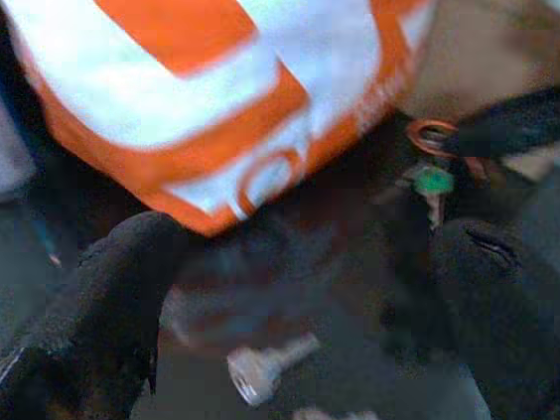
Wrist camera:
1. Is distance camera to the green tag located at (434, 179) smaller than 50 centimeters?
yes
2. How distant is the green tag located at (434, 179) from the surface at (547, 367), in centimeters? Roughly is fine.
28 centimeters
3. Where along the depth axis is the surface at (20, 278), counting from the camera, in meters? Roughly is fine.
0.25 meters
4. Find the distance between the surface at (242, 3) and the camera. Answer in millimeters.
198 millimeters
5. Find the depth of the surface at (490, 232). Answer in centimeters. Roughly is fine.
8 centimeters
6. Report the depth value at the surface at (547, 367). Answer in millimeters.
63 millimeters
